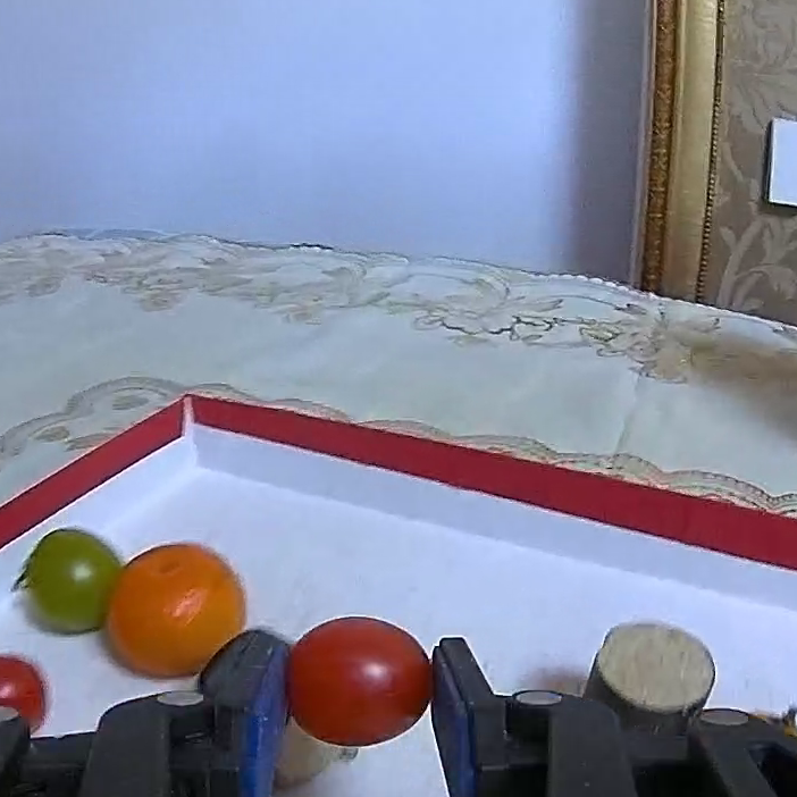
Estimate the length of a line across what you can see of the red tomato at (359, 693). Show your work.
Actual span ≈ 2.1 cm
Edges: (352, 617), (365, 745)
Apparent span = √((365 − 352)² + (745 − 617)²) = 129 px
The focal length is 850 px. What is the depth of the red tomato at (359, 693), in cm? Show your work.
Depth = focal length × actual span / apparent span = 850 × 2.1 / 129 = 13.8 cm
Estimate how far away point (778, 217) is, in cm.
78.9
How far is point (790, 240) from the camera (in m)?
0.795
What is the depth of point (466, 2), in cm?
86.2
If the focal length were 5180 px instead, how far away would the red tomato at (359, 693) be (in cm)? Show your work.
Depth = focal length × actual span / apparent span = 5180 × 2.1 / 129 = 84.3 cm
